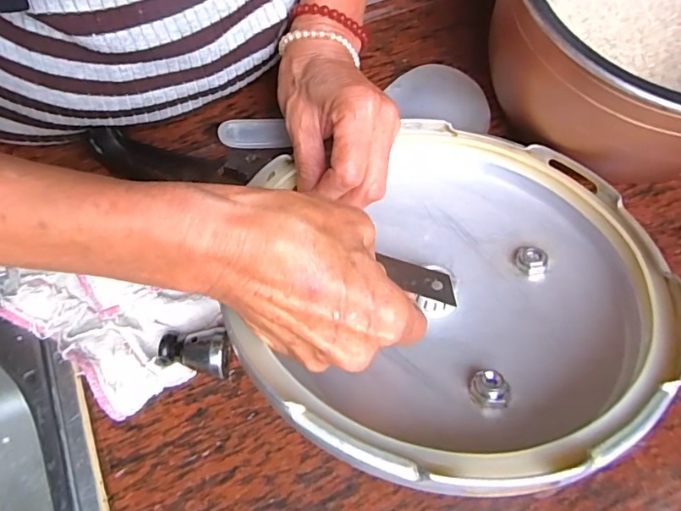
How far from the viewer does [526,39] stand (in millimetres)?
276

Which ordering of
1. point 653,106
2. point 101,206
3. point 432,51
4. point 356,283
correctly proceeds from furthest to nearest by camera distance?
point 432,51, point 653,106, point 356,283, point 101,206

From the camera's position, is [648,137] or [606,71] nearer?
[606,71]

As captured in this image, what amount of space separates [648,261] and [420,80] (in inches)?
7.41

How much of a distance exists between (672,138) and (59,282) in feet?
1.170

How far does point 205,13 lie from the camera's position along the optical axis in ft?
0.859

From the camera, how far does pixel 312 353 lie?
206mm

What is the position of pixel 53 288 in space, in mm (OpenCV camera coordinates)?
(-177, 20, 295)

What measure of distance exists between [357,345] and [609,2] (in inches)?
13.12

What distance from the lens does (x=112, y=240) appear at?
0.550ft

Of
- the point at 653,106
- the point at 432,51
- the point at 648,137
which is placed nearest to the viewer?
the point at 653,106

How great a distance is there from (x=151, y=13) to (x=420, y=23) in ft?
0.736

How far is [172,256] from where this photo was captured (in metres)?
0.176

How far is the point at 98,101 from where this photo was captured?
279 millimetres

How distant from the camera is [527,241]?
299 mm

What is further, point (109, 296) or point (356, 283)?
point (109, 296)

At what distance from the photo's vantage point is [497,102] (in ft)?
1.151

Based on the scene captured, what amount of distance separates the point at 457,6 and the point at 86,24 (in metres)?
0.282

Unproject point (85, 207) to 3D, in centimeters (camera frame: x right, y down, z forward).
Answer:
(-8.7, -1.6, 16.2)

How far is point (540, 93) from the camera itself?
0.943 feet

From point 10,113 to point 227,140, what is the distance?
133 mm

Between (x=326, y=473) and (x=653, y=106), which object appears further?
(x=326, y=473)

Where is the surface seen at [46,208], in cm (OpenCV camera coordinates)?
(-9.9, -1.6, 15.9)
